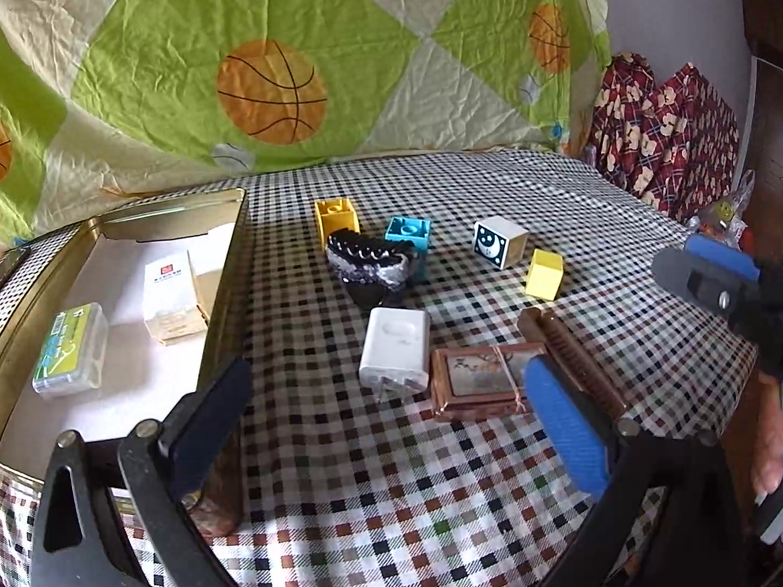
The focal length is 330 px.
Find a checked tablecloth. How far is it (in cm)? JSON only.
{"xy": [505, 489], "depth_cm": 12.5}
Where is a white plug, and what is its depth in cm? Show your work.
Pixel: (395, 350)
Endpoints: (362, 351), (429, 353)
Apparent size = sqrt((429 - 362)^2 + (353 - 351)^2) = 67 px
Physical size: about 3.7 cm
Depth = focal length * physical size / apparent size = 330 * 3.7 / 67 = 18.2 cm
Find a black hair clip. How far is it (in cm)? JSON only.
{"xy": [370, 261], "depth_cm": 22.2}
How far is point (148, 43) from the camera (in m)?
0.275
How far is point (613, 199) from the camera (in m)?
0.466
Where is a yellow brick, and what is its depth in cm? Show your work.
Pixel: (335, 218)
Endpoints: (317, 225), (357, 217)
Apparent size = sqrt((357 - 317)^2 + (225 - 217)^2) = 41 px
Physical size: about 3.5 cm
Depth = focal length * physical size / apparent size = 330 * 3.5 / 41 = 28.2 cm
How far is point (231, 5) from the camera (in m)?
0.301
